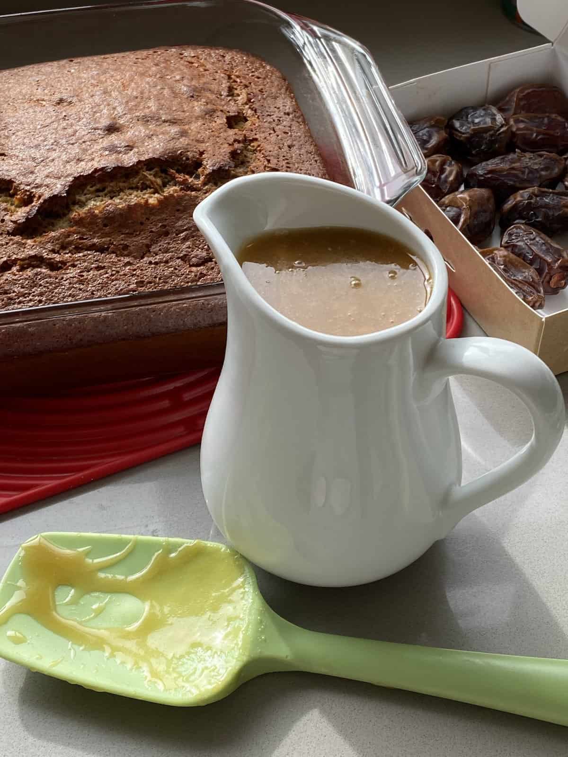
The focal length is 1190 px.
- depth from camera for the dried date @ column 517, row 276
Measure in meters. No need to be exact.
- It's roughly 0.58 meters from the lens.
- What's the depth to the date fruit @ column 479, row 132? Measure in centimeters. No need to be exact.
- About 65 centimeters.
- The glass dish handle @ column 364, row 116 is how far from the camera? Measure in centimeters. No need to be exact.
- 61 centimeters.
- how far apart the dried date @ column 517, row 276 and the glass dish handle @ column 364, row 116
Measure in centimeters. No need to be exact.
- The distance is about 11 centimeters.
